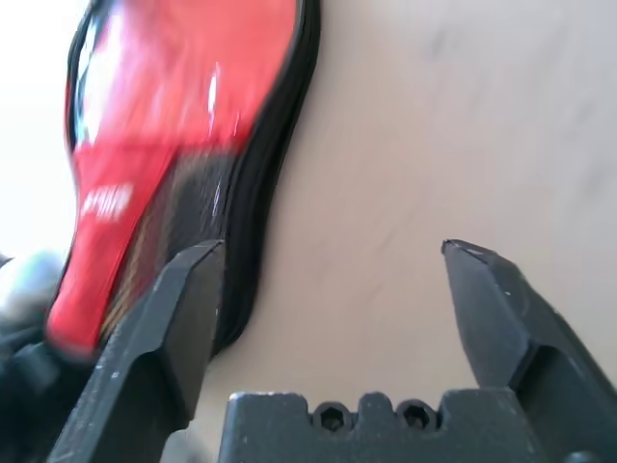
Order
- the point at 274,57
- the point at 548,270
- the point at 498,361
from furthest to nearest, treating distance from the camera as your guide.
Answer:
the point at 274,57, the point at 548,270, the point at 498,361

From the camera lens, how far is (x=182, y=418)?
8.4cm

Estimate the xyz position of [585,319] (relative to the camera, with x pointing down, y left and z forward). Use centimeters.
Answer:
(3.4, -10.8, 14.4)

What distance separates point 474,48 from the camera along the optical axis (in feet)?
0.62

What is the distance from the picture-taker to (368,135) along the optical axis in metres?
0.19

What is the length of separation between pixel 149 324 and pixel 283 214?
0.12m

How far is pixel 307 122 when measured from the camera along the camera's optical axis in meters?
0.21

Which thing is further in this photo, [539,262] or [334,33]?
[334,33]

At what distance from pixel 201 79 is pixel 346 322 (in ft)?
0.53

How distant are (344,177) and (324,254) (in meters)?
0.04

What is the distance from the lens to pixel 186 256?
0.332 feet

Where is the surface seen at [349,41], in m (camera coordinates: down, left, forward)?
(-0.107, -0.026, 0.214)

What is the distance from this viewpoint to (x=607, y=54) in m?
0.17

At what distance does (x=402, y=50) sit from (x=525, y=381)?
0.582ft

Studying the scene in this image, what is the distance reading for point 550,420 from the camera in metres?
0.07

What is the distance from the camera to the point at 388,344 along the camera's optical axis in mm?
163

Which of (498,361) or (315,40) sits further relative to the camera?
(315,40)

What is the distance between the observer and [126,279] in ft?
0.62

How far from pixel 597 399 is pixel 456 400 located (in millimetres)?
24

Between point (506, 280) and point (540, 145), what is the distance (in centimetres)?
10.7

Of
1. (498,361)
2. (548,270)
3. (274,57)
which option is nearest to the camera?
(498,361)

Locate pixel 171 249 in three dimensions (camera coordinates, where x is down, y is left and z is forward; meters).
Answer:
(0.009, 0.067, 0.191)

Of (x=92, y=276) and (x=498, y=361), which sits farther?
(x=92, y=276)
